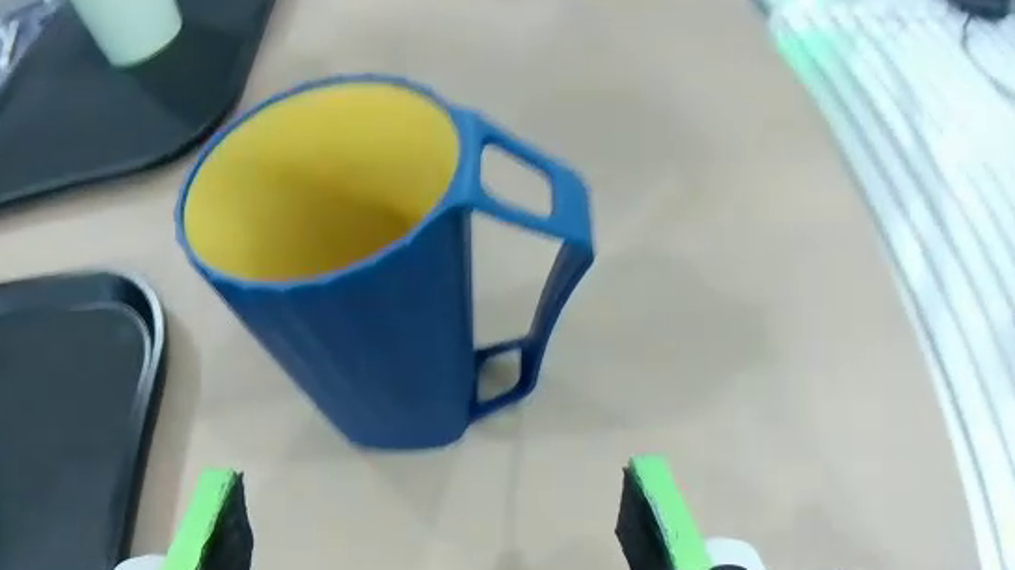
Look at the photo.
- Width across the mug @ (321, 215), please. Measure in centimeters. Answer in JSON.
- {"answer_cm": 8.6}
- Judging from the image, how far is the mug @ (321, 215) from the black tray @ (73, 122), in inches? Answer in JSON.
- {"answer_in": 12.7}
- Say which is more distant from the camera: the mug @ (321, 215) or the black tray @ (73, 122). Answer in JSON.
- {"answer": "black tray"}
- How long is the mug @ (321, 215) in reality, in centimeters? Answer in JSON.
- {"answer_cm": 12.7}
